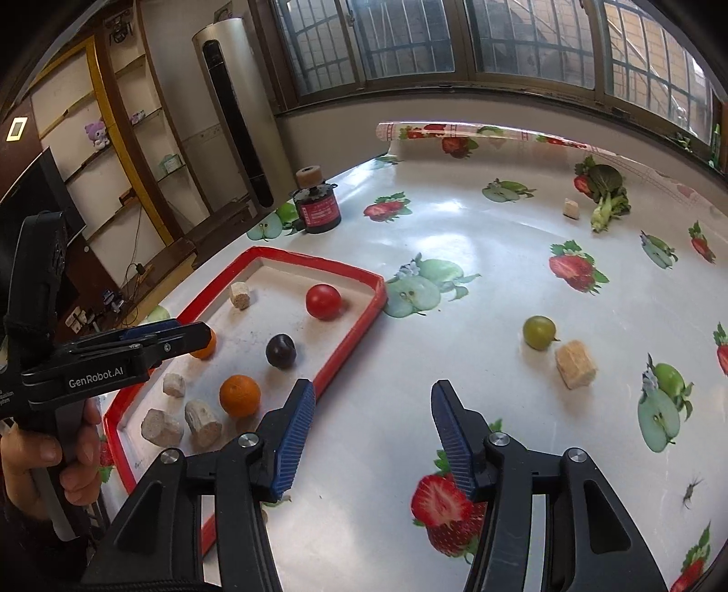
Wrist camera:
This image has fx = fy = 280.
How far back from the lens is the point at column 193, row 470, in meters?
It's about 0.063 meters away.

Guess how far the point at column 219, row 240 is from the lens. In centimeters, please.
The camera is 124.3 centimeters from the point at column 219, row 240.

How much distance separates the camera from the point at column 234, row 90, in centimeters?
Roughly 115.4 centimeters from the viewpoint.

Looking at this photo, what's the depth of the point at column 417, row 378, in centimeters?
It's about 20.4 centimeters away.

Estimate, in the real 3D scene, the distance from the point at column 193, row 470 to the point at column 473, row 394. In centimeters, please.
17.7 centimeters

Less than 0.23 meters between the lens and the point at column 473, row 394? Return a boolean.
True

